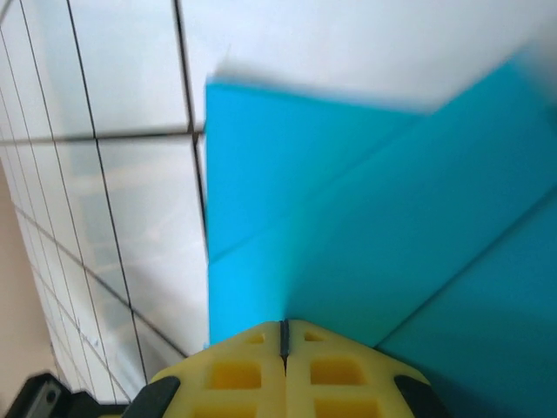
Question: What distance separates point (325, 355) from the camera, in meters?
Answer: 0.071 meters

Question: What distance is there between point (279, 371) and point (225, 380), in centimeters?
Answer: 1.4 centimeters

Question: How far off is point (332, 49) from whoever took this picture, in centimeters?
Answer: 6.6 centimeters

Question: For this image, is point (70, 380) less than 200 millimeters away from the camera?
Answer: no

